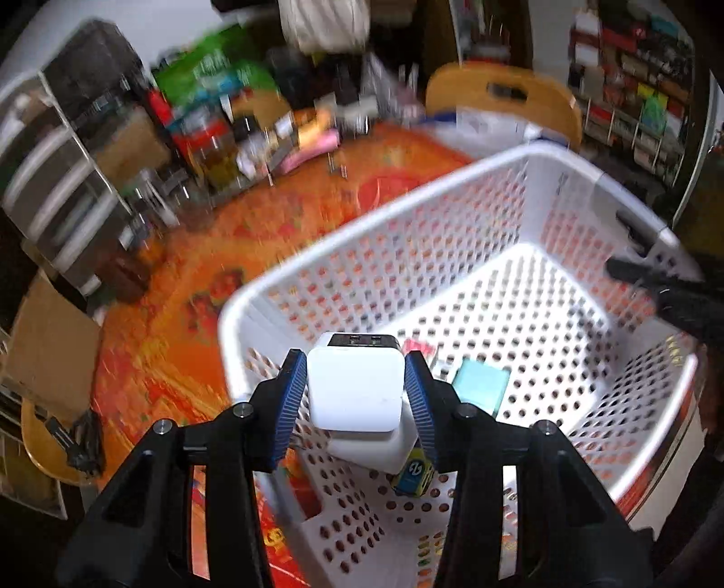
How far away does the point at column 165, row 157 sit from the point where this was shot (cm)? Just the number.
74.0
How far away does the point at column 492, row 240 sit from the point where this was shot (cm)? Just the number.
27.4
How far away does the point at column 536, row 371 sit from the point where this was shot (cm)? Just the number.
21.3
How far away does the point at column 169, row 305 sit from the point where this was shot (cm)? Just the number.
42.2
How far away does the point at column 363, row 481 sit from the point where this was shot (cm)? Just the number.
19.3
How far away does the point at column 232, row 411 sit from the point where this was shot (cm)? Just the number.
7.5
